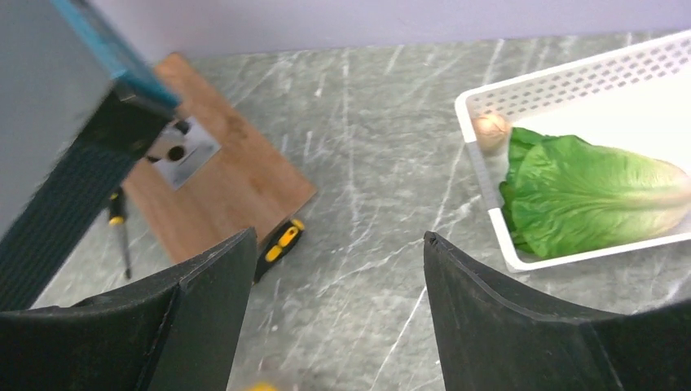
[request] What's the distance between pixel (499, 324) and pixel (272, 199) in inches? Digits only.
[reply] 17.9
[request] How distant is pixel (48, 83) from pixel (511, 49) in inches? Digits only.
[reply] 21.0
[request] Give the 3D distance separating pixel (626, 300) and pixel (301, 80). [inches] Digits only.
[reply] 20.7
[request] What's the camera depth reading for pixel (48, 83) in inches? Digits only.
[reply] 8.3
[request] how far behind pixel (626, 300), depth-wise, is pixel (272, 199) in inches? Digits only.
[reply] 5.3
